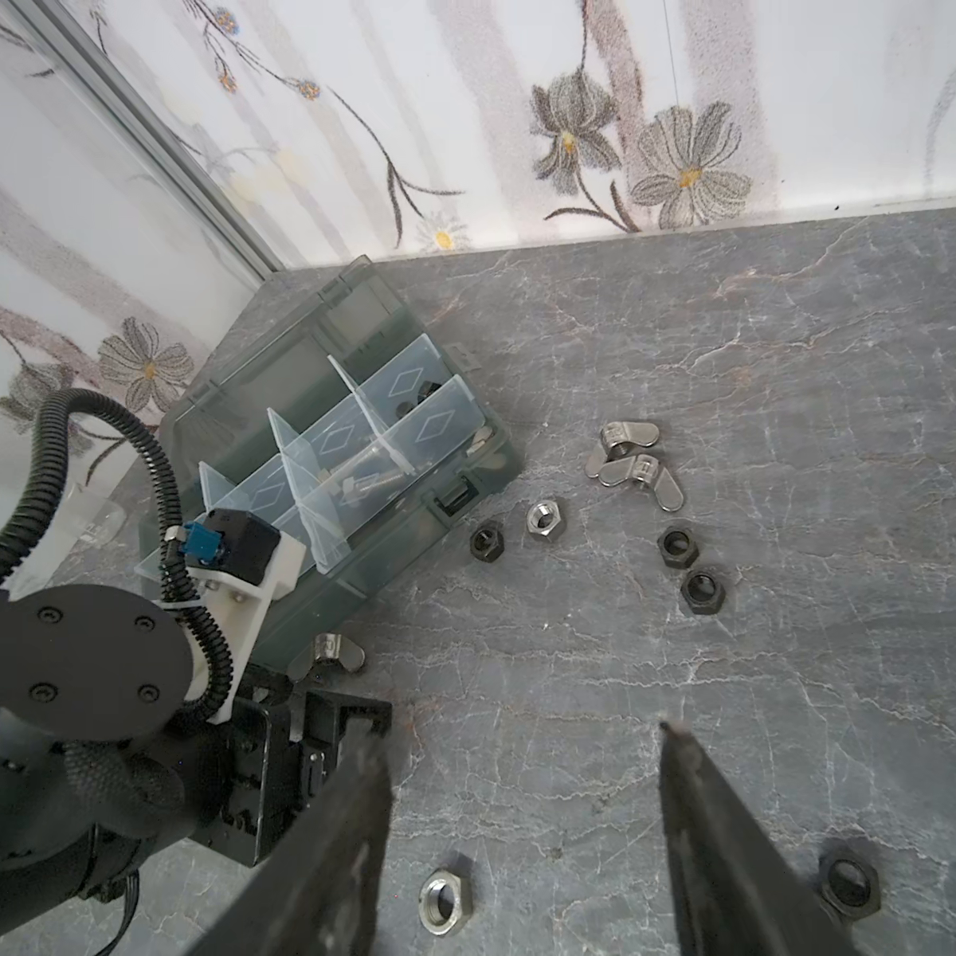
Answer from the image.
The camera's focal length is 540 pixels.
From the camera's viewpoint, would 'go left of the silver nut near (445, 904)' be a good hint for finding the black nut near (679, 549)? no
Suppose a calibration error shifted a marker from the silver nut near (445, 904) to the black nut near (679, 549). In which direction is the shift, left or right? right
